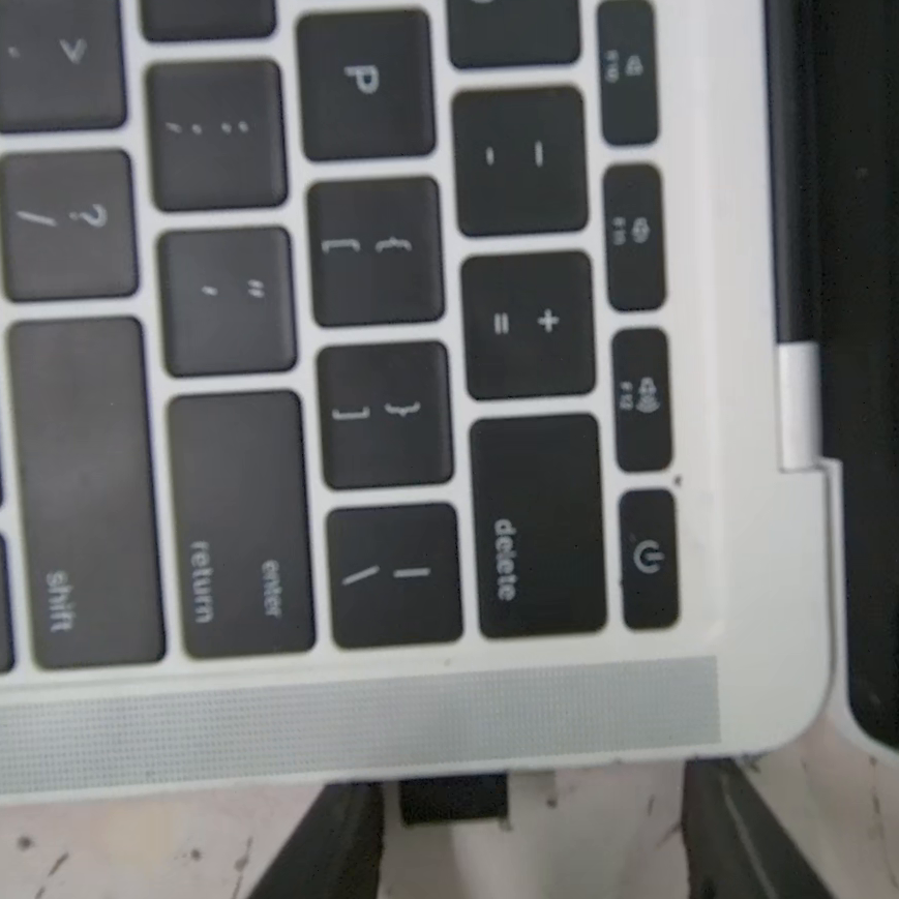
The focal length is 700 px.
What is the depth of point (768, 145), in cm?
8.8
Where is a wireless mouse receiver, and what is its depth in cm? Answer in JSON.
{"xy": [453, 799], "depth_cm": 9.1}
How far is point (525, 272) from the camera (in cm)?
8.7
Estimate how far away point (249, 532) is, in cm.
8.8
